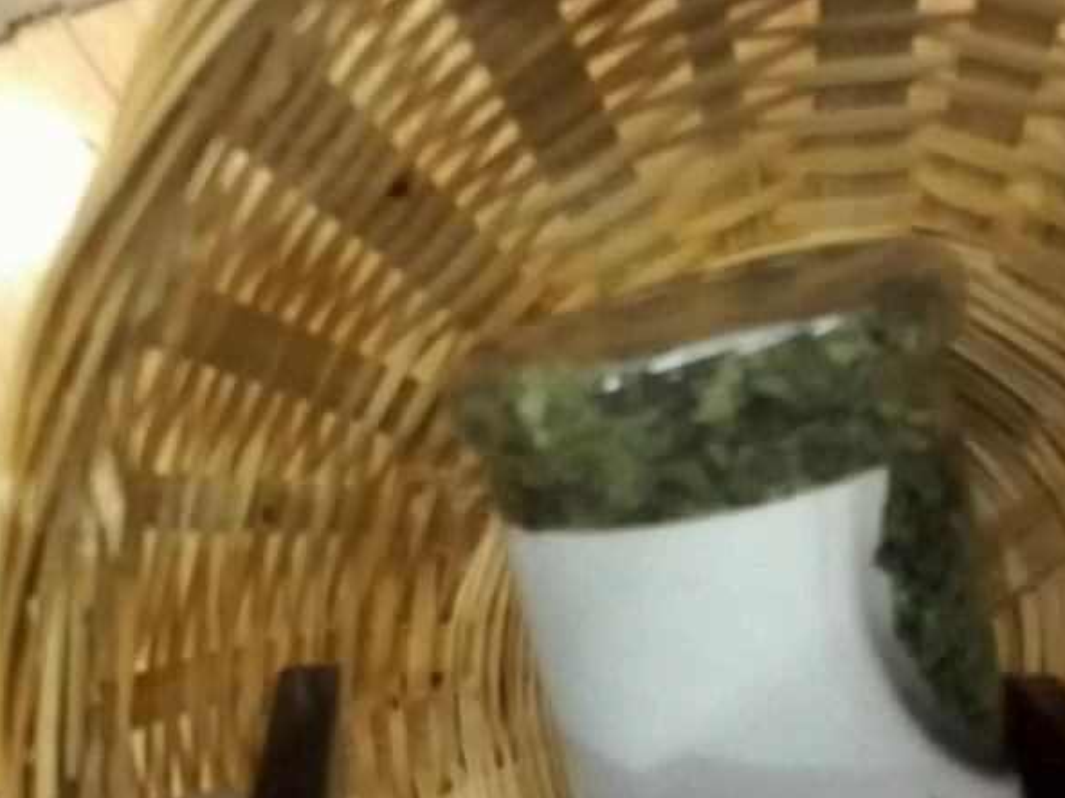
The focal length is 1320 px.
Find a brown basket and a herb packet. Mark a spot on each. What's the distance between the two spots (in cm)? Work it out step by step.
Brown basket: at (278, 389), depth ≈ 14.2 cm
Herb packet: at (746, 640), depth ≈ 12.3 cm
Gap across the image ≈ 5.3 cm
Depth gap = 14.2 − 12.3 = 1.9 cm
Total distance = √(gap across the image² + depth gap²) = √(5.3² + 1.9²) = 5.6 cm
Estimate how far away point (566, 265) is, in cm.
15.3
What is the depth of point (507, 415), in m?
0.127
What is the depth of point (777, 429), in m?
0.113
